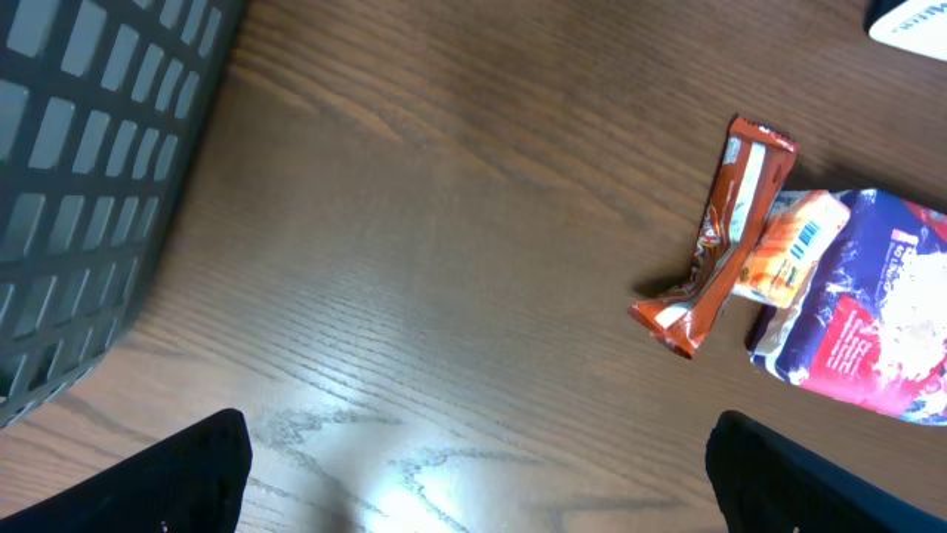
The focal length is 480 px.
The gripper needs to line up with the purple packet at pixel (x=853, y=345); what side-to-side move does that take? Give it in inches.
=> Roughly 9.3 in to the right for the purple packet at pixel (x=853, y=345).
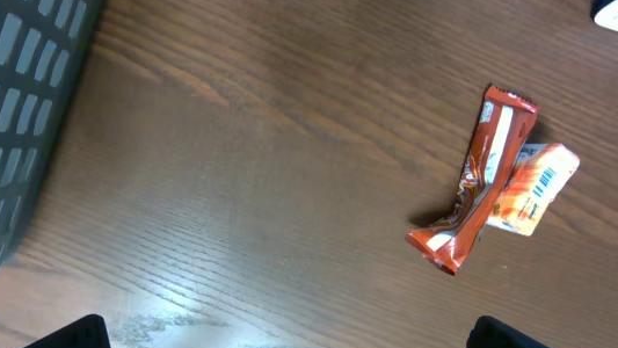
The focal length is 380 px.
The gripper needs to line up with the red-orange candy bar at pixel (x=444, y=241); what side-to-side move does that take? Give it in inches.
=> Roughly 5.2 in to the right for the red-orange candy bar at pixel (x=444, y=241).
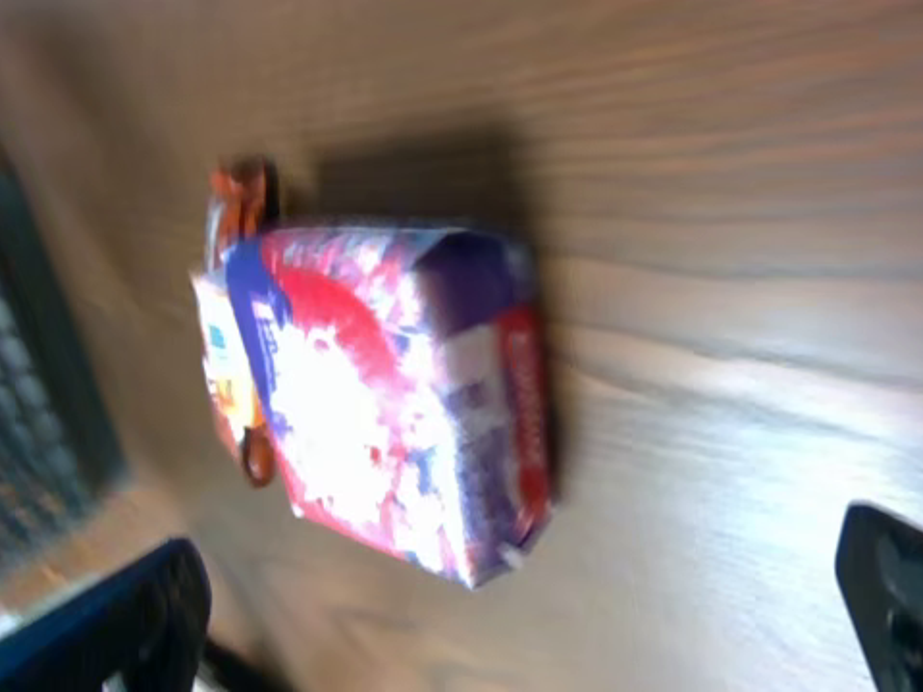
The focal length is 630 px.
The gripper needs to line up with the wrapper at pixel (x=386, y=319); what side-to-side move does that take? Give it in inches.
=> Roughly 1.4 in to the left for the wrapper at pixel (x=386, y=319).
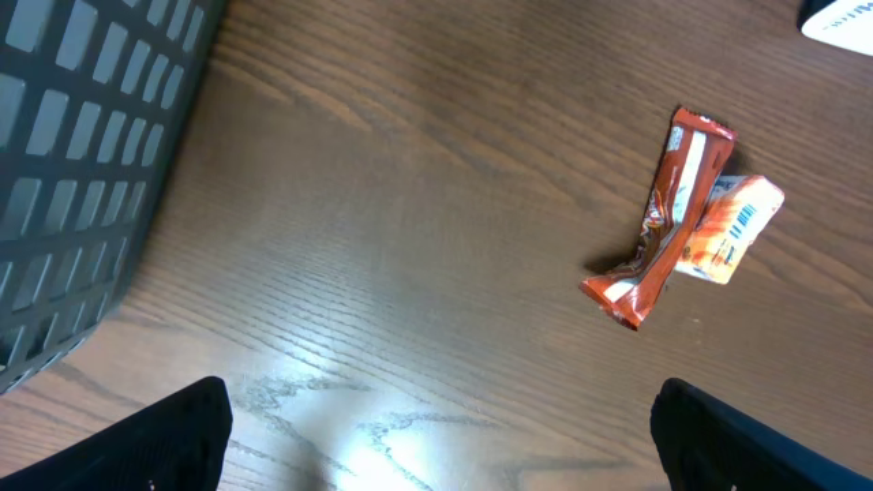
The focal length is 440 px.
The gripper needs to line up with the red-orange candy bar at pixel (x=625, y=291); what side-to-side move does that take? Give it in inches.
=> Roughly 5.2 in to the right for the red-orange candy bar at pixel (x=625, y=291).
